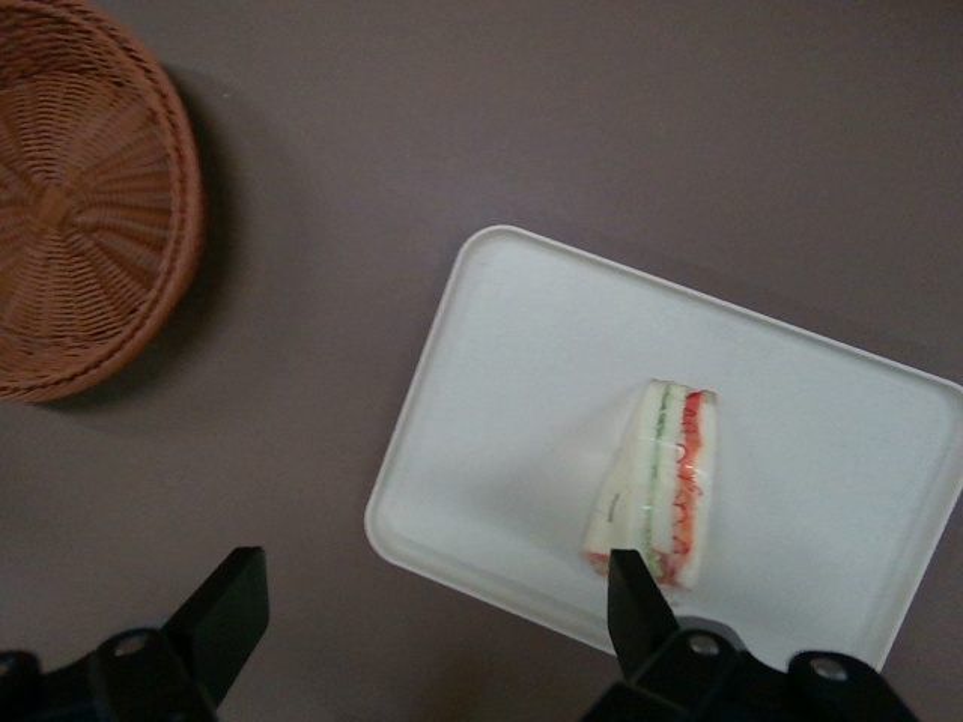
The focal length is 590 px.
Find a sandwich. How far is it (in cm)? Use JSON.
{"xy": [662, 483], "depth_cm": 41.4}
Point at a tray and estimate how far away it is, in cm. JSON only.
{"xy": [512, 361], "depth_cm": 43.1}
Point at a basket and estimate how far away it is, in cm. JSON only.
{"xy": [75, 197], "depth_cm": 45.2}
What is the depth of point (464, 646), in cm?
44.4
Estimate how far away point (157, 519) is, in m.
0.47
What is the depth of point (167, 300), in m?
0.40
